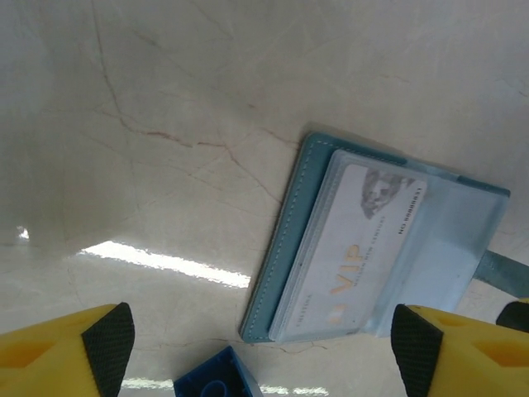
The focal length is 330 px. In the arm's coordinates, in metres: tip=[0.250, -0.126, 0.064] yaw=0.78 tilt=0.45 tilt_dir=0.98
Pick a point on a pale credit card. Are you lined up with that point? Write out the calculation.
Pale credit card: pixel (351, 252)
Where the gripper would land: (210, 247)
Gap right in the image ~ 0.064 m
Gap up in the image ~ -0.011 m
Image right, in the arm's axes = (cos(yaw), sin(yaw)) = (cos(0.78), sin(0.78)) = (0.711, 0.703)
Image up, in the arm's axes = (-sin(yaw), cos(yaw)) = (-0.703, 0.711)
Move = gap right * image right + gap up * image up = 0.064 * (0.711, 0.703) + (-0.011) * (-0.703, 0.711) = (0.053, 0.037) m
New position = tip + move = (0.250, -0.126) + (0.053, 0.037) = (0.303, -0.089) m
Length of the move = sqrt(0.053**2 + 0.037**2) = 0.065 m
Lined up (within 0.02 m)? 0.065 >= 0.02, so no
